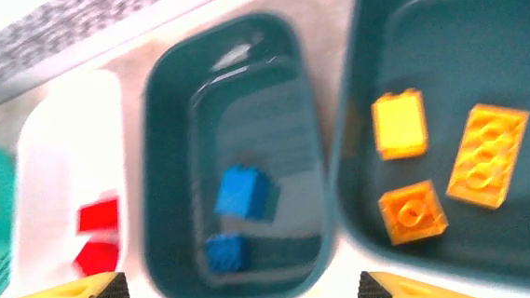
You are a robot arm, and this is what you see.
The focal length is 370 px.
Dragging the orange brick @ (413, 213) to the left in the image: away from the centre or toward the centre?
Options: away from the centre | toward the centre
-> toward the centre
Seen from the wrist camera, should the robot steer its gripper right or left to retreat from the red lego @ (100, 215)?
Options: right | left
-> right
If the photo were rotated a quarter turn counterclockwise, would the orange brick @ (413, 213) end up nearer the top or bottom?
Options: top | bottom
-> top
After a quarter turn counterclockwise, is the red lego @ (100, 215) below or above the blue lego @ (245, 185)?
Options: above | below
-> below
